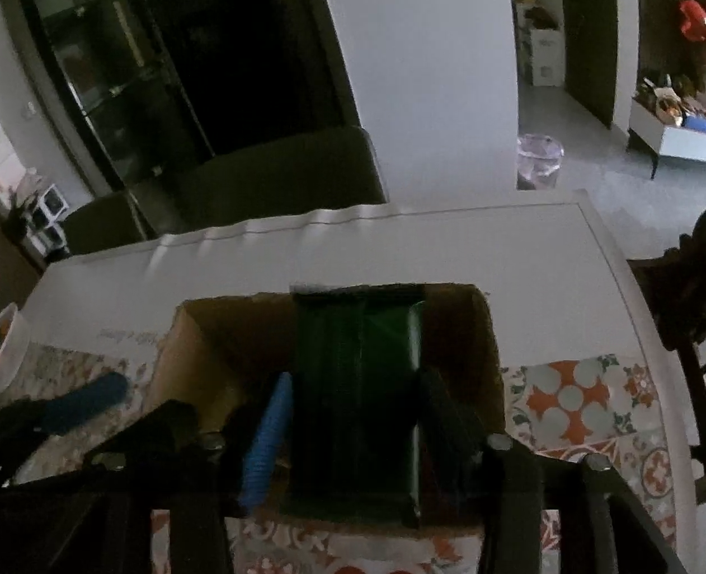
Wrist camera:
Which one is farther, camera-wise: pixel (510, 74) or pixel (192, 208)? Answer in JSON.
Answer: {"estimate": "pixel (192, 208)"}
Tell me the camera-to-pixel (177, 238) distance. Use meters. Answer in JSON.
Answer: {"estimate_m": 0.633}
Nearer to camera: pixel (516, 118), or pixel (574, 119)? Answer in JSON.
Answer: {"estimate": "pixel (516, 118)"}
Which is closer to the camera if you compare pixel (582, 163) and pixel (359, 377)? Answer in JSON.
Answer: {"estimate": "pixel (359, 377)"}
